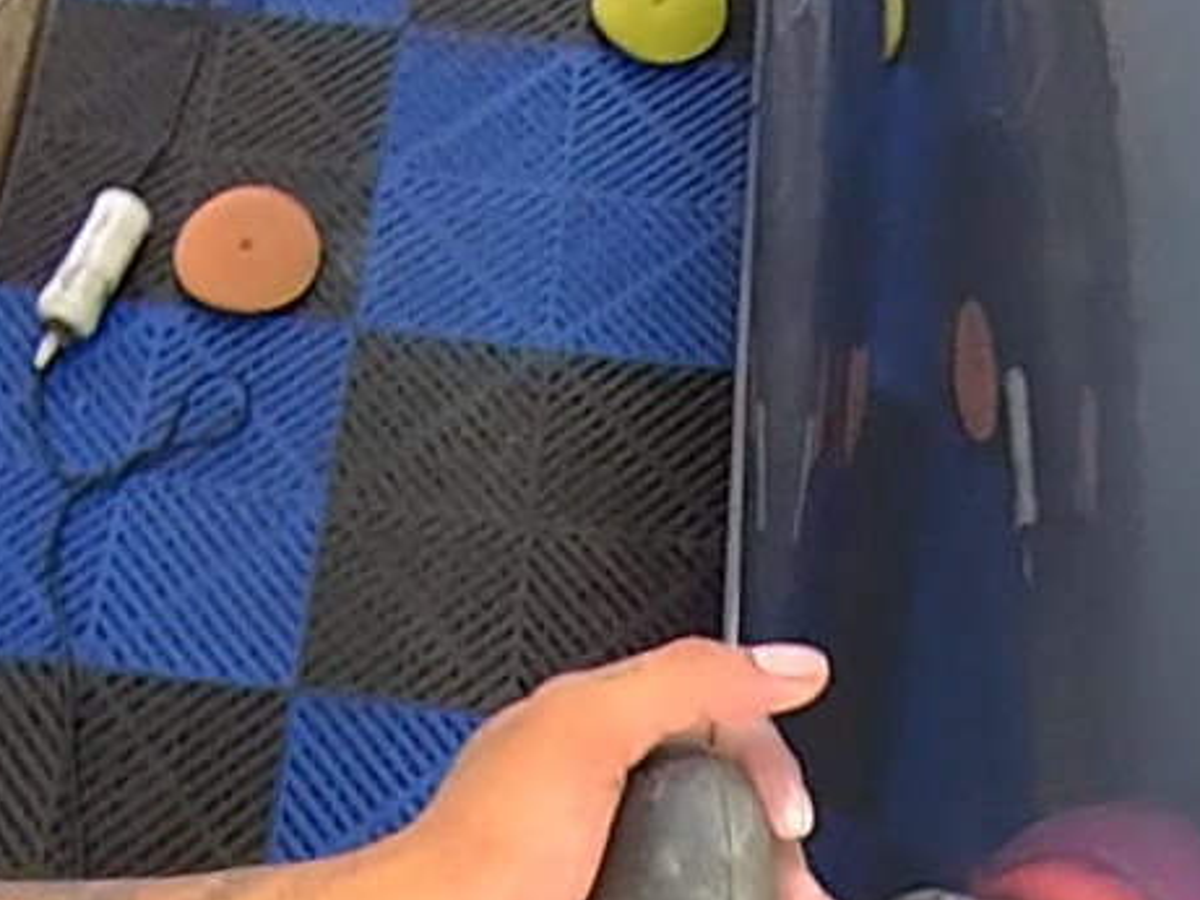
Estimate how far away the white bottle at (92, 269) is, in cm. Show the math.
Edge pixels: (138, 194), (35, 370)
Real span ~ 20.6 cm
Span in the image = sqrt((138 - 35)**2 + (370 - 194)**2) = 204 px
Focal length ~ 1480 px
Depth = focal length * real span / span in the image = 1480 * 20.6 / 204 = 149.5 cm
